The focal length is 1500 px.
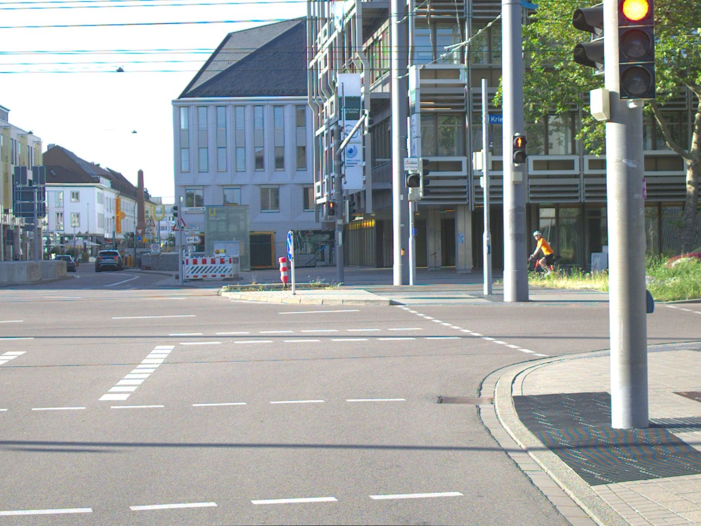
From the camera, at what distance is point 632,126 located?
68194mm

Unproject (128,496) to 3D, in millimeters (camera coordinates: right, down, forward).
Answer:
(-1286, 1340, 8664)

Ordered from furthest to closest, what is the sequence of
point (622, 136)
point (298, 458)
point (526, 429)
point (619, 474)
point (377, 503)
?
point (622, 136)
point (526, 429)
point (298, 458)
point (619, 474)
point (377, 503)

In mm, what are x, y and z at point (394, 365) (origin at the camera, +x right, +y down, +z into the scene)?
(497, 1165, 17196)

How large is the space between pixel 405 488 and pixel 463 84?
192 feet

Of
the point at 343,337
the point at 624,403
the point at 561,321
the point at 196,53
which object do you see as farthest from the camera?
the point at 196,53

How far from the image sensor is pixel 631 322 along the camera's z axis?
80.5 ft

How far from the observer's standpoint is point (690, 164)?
67.9m

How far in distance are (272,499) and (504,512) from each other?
1.35 m

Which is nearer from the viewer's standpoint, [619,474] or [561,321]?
[619,474]

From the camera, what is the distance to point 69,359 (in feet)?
59.7

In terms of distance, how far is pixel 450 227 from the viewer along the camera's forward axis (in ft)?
245

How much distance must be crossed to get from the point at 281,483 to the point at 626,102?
5936 centimetres

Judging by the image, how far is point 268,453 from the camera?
34.0 ft

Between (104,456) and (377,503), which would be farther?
(104,456)

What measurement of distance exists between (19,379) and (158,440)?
199 inches

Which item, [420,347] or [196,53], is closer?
[420,347]

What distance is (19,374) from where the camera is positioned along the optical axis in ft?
53.5

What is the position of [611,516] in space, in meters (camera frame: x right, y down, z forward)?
(1.41, 1.36, 8.15)

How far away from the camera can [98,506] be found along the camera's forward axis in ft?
27.6

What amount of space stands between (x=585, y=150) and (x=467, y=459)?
58.5 m

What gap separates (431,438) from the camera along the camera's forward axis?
11.1 meters

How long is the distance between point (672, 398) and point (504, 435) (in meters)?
2.82
